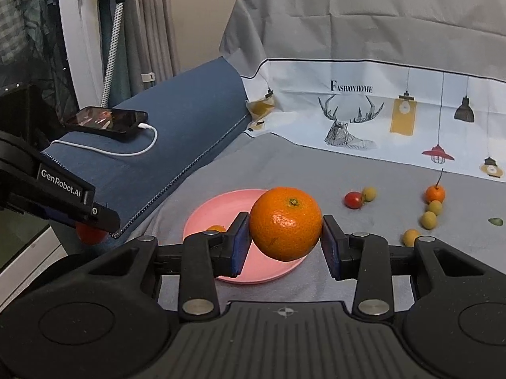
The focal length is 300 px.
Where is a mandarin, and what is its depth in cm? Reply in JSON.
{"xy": [286, 228], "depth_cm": 12.1}
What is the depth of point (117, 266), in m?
0.075
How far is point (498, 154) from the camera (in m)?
0.597
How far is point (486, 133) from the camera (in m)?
0.642
